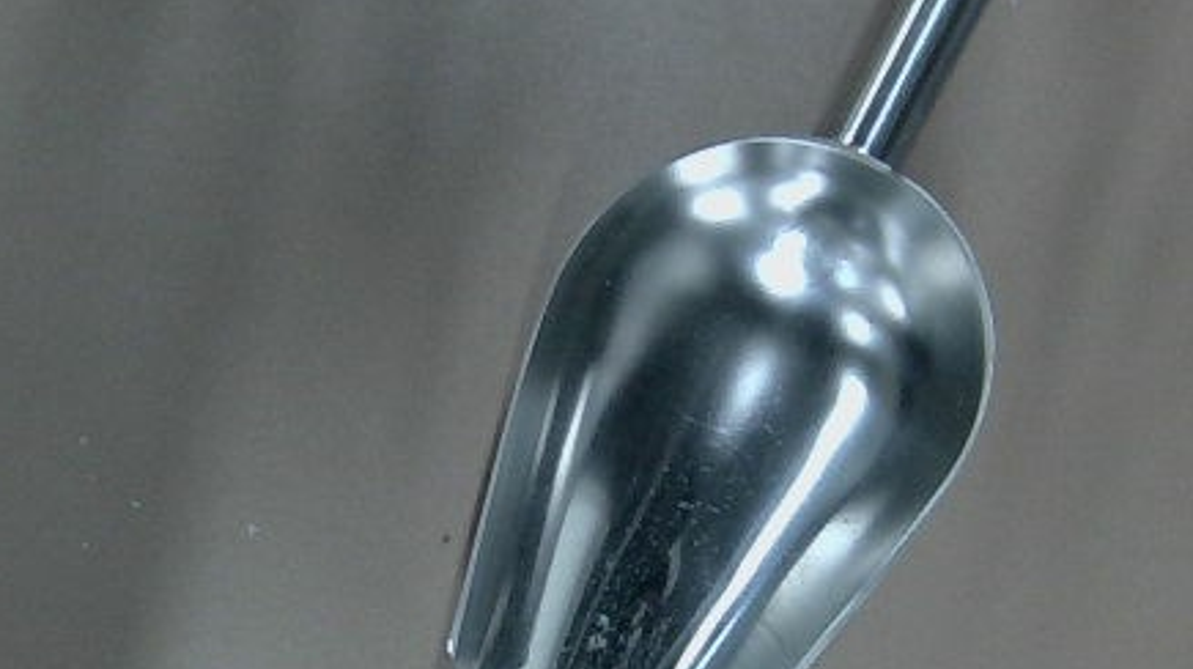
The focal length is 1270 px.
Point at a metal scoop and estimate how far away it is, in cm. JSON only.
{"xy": [750, 404], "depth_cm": 28.0}
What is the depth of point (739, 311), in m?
0.276
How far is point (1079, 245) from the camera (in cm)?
31.4
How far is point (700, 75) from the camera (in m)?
0.303
